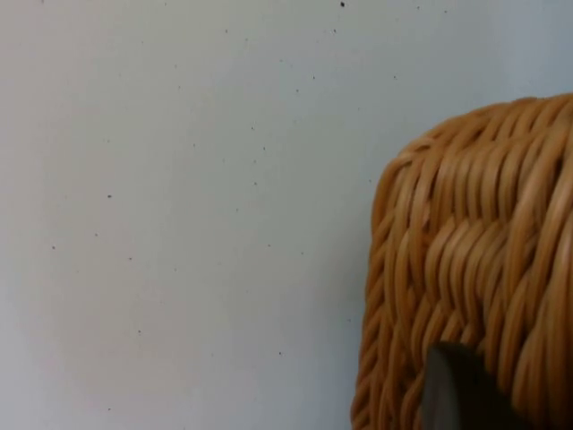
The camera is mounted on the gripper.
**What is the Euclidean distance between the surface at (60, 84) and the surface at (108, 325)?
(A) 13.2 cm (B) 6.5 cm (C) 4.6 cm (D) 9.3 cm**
(D)

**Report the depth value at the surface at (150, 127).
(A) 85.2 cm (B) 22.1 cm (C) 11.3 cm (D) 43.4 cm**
(B)

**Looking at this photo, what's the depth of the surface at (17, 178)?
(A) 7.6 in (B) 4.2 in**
(A)

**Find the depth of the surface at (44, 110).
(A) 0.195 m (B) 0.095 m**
(A)

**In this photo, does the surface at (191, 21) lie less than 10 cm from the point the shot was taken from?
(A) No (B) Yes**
(A)

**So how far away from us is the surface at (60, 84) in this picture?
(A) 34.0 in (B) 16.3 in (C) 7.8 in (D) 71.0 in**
(C)

